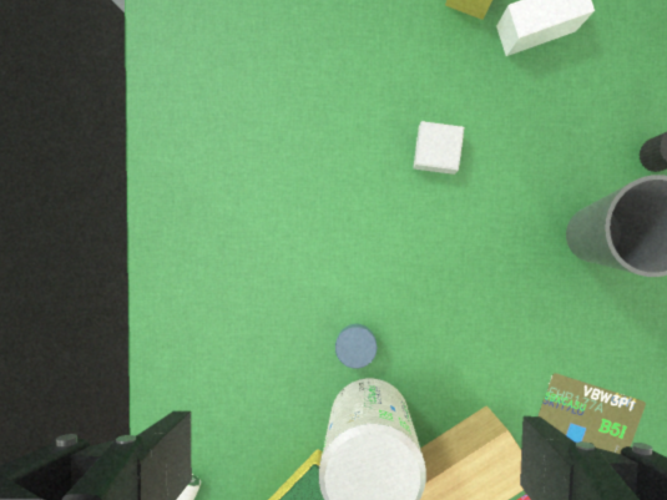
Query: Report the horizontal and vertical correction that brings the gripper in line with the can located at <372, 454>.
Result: 8 mm right, 56 mm down.
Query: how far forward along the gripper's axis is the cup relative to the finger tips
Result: About 220 mm.
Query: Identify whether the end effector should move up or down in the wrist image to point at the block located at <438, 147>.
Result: Up.
